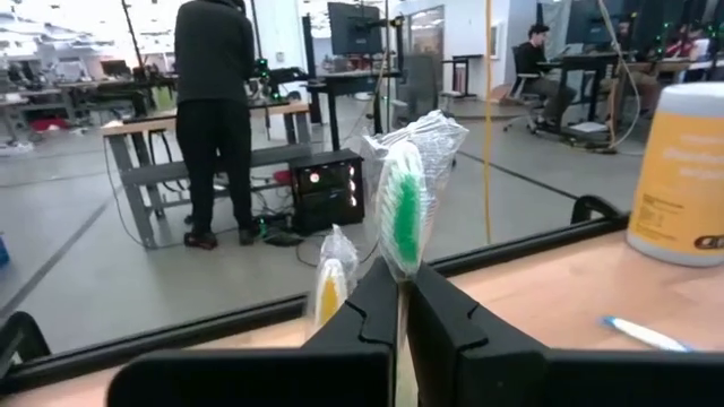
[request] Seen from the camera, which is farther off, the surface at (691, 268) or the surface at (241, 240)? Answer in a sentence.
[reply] The surface at (241, 240) is the more distant one.
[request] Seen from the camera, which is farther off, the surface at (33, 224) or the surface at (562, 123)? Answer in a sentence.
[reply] The surface at (562, 123) is the more distant one.
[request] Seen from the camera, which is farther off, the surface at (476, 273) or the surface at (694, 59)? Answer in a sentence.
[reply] The surface at (694, 59) is the more distant one.
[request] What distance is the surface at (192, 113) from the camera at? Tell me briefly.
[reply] Somewhere near 2.04m.
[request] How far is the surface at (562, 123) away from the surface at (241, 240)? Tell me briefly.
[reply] approx 4.18m
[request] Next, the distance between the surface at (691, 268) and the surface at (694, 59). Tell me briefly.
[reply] roughly 4.77m
